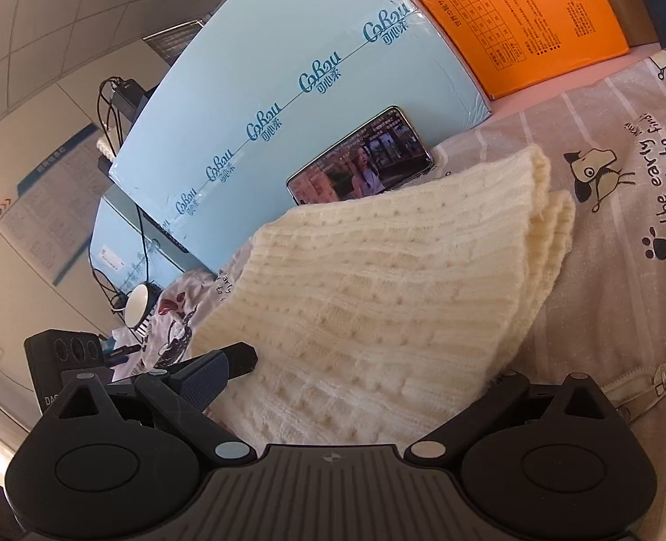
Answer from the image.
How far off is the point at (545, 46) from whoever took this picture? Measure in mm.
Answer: The point at (545, 46) sits 242 mm from the camera.
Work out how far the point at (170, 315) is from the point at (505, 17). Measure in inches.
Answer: The distance of the point at (170, 315) from the point at (505, 17) is about 26 in.
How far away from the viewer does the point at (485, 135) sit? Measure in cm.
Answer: Looking through the camera, the point at (485, 135) is about 26 cm away.
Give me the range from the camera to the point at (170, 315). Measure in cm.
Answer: The point at (170, 315) sits 53 cm from the camera.
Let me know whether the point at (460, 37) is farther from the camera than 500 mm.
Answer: no
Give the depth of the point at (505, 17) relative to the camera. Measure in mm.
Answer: The estimated depth of the point at (505, 17) from the camera is 240 mm.
